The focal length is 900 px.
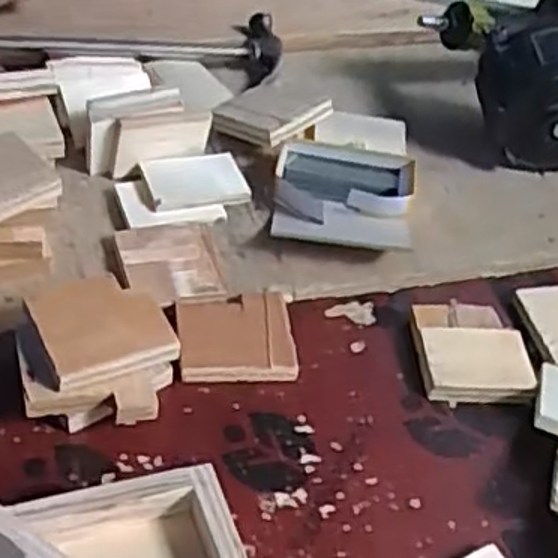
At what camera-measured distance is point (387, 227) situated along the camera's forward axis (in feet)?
2.638

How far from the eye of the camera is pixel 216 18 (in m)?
0.987

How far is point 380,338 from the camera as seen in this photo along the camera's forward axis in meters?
0.737

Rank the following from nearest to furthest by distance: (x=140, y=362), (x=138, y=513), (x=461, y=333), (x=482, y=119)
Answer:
(x=138, y=513) < (x=140, y=362) < (x=461, y=333) < (x=482, y=119)

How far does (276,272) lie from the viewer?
760mm

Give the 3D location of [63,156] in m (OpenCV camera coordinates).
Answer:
(-0.190, -0.108, 0.789)

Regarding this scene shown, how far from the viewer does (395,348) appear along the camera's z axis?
730 millimetres

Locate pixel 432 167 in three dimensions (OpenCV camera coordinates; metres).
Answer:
(0.148, -0.107, 0.885)

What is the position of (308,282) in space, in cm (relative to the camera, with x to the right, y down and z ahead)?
(2.4, 0.3, 76.1)

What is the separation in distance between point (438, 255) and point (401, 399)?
17.2 centimetres

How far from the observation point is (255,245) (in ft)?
2.555

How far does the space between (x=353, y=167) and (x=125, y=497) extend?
17.09 inches

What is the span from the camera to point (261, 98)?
34.09 inches

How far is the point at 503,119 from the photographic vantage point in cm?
86.1

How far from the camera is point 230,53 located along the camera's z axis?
0.920 metres

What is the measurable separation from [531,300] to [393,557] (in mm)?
282

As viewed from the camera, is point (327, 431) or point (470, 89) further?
point (470, 89)

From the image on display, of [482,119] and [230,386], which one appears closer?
[230,386]

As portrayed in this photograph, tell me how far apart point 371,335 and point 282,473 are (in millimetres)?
159

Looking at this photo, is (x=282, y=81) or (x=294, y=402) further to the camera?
(x=282, y=81)

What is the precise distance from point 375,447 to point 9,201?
0.326 m

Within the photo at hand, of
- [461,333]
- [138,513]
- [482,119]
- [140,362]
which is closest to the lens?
[138,513]

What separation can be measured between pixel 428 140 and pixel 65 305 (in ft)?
1.425
